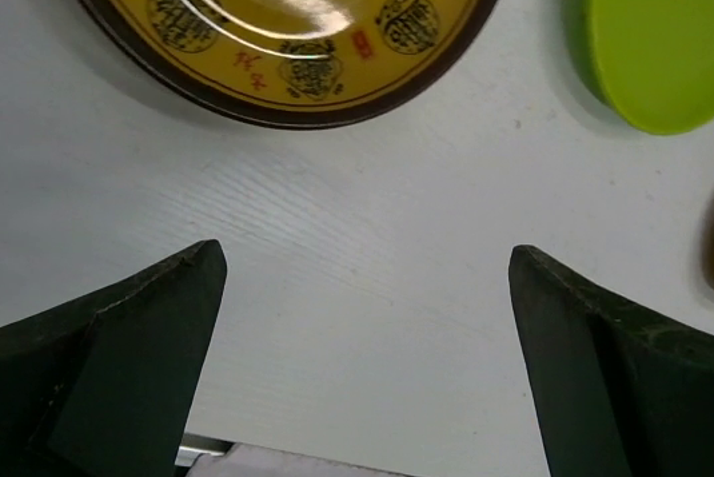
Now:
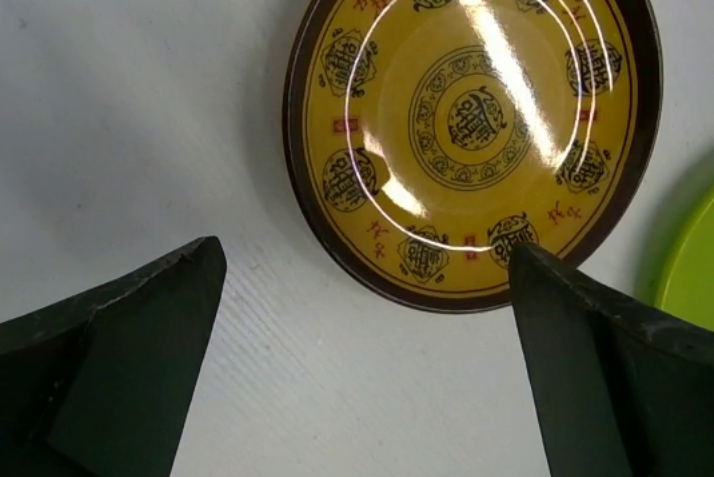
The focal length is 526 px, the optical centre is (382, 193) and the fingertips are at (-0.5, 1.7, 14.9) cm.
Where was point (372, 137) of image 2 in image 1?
out of view
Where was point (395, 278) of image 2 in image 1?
[287, 105]
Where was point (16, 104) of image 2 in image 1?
out of view
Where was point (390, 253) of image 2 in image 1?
[271, 80]
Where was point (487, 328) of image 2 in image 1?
[417, 123]
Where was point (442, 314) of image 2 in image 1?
[355, 125]
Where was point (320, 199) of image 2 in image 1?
[159, 47]
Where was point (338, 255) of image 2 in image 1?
[213, 104]
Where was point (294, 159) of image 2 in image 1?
[99, 12]
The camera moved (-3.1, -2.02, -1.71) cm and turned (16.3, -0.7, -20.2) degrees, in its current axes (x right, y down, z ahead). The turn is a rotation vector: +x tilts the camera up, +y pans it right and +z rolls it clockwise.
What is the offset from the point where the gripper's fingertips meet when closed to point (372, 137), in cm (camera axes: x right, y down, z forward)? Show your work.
In image 1: out of view, so can't triangulate
Depth ≈ 18.7 cm
Right of the camera = (x − centre x) × depth ÷ focal length = (372 − 382) × 18.7 ÷ 526 = -0.4 cm
Down from the camera = (y − centre y) × depth ÷ focal length = (137 − 193) × 18.7 ÷ 526 = -2.0 cm
Offset = (right, down, depth) − fingertips = (-0.4, -2.0, 18.7) − (-0.5, 1.7, 14.9) = (0.1, -3.7, 3.8) cm
Would the fingertips close on that exact spot? no
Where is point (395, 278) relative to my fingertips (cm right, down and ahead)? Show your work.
In image 1: (287, 105)
Lens distortion: small
With the camera's turn undone = (287, 105) rotated by (-16.3, 0.7, 20.2) degrees = (305, 227)
Disparity in x = 305 − 395 = -90 px
Pixels from centre = 305 − 382 = -77 px
Depth = (focal length × move right − pixels from centre × move ahead) ÷ disparity = (526 × (-3.1) − (-77) × (-1.71)) ÷ (-90) = (-1630.6 − 131.67) ÷ (-90) = -1762.27 ÷ (-90) = 19.6 cm
Right of the camera = (x − centre x) × depth ÷ focal length = (395 − 382) × 19.6 ÷ 526 = 0.5 cm
Down from the camera = (y − centre y) × depth ÷ focal length = (278 − 193) × 19.6 ÷ 526 = 3.2 cm
Offset = (right, down, depth) − fingertips = (0.5, 3.2, 19.6) − (-0.5, 1.7, 14.9) = (1.0, 1.5, 4.7) cm
Would the fingertips close on that exact spot? no
